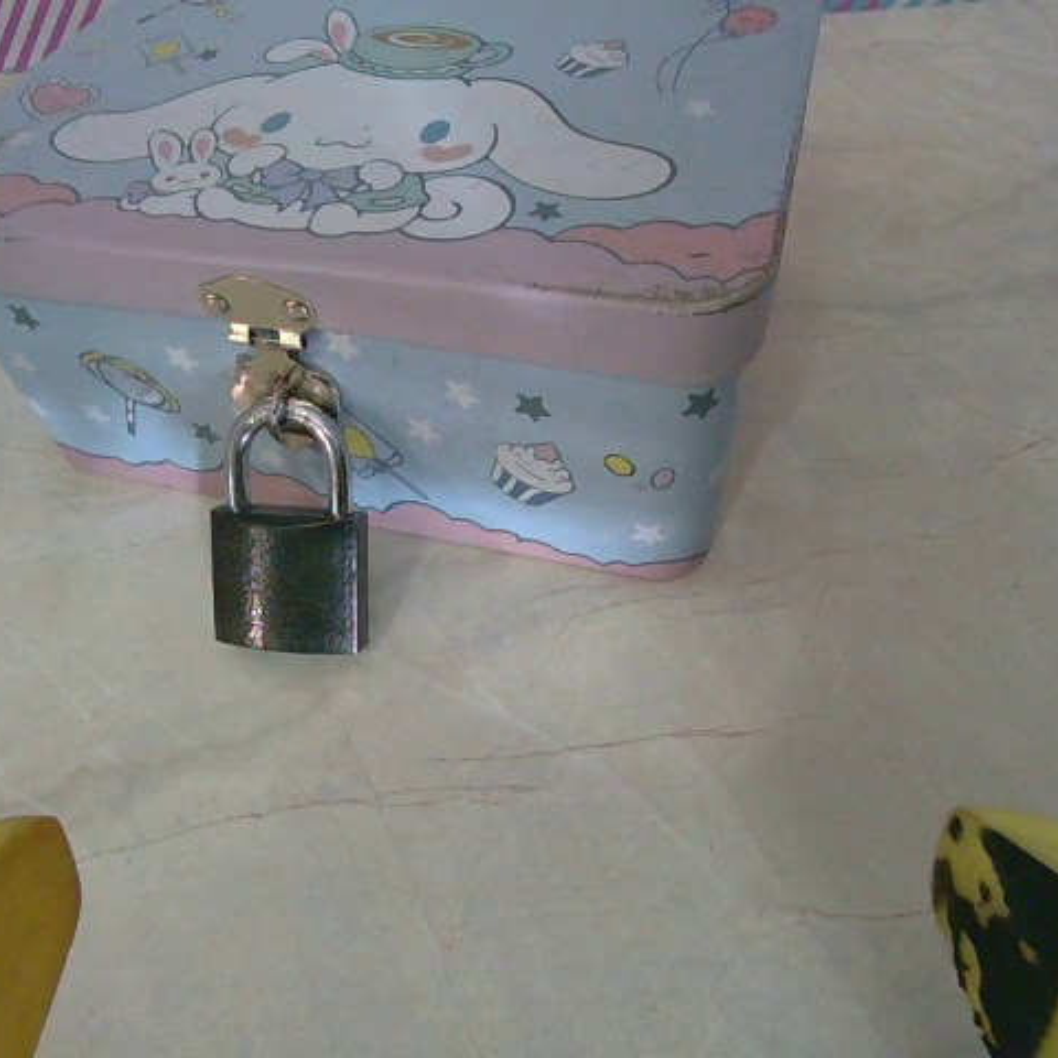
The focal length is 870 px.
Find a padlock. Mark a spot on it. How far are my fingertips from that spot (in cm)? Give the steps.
Where the fingertips would meet: at (501, 858), depth ≈ 9.3 cm
Padlock: at (289, 563), depth ≈ 16.9 cm
Ahead = object depth - fingertip depth = 16.9 - 9.3 = 7.6 cm
Right of the fingertips ≈ -4.0 cm
Down from the fingertips ≈ -2.9 cm
Straight-line distance = sqrt(ahead^2 + right^2 + down^2) = sqrt(7.6^2 + (-4.0)^2 + (-2.9)^2) = 9.1 cm
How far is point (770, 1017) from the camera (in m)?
0.134
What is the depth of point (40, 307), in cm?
17.4
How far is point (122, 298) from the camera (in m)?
0.164
